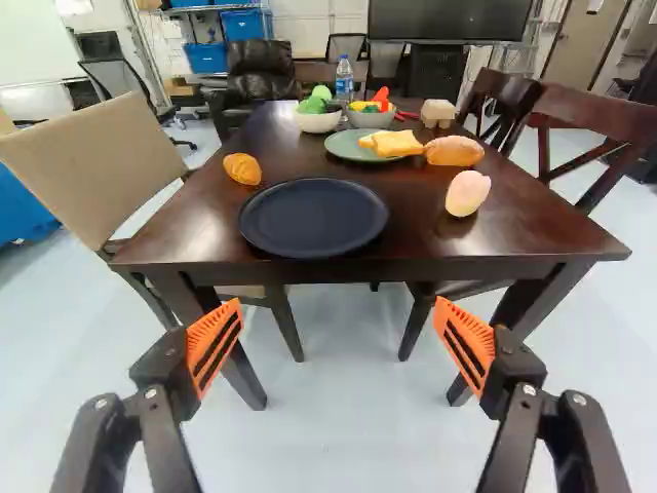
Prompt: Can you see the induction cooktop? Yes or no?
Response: No

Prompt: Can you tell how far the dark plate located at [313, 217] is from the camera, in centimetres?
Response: The depth is 42 cm.

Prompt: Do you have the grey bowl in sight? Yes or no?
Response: Yes

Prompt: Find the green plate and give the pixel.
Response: [345, 146]

